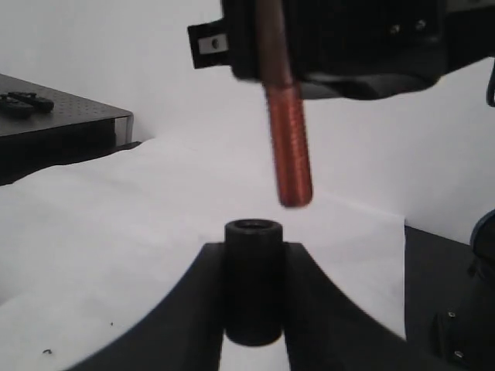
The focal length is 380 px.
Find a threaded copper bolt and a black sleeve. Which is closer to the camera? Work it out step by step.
Threaded copper bolt: at (288, 131), depth ~ 13.4 cm
Black sleeve: at (254, 282), depth ~ 10.4 cm
Depths: 10.4 < 13.4
Closer: black sleeve
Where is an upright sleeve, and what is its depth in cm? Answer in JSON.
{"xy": [254, 250], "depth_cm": 10.3}
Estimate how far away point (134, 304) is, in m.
0.396
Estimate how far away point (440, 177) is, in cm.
68.8
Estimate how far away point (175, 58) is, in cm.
81.9
